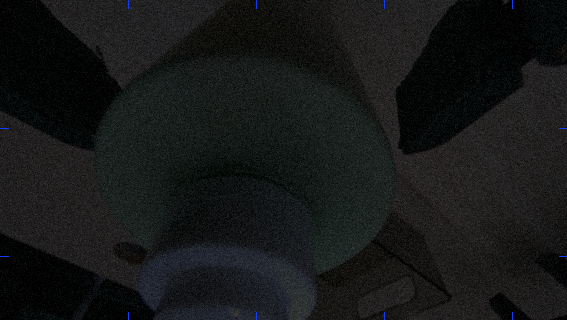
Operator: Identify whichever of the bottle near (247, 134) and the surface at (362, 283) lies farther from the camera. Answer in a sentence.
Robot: Of the two, the bottle near (247, 134) and the surface at (362, 283), the farther is the surface at (362, 283).
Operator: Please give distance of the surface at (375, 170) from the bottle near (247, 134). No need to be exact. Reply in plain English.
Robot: Straight-line distance, the surface at (375, 170) to the bottle near (247, 134): 29 mm.
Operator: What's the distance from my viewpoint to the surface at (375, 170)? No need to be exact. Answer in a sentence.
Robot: Relative to the camera, the surface at (375, 170) sits at a depth of 65 mm.
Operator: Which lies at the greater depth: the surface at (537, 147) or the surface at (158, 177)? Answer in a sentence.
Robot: Between the surface at (537, 147) and the surface at (158, 177), the object deeper in the scene is the surface at (537, 147).
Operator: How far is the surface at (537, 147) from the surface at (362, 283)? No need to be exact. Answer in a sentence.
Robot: A straight line from the surface at (537, 147) to the surface at (362, 283) would be 250 mm long.
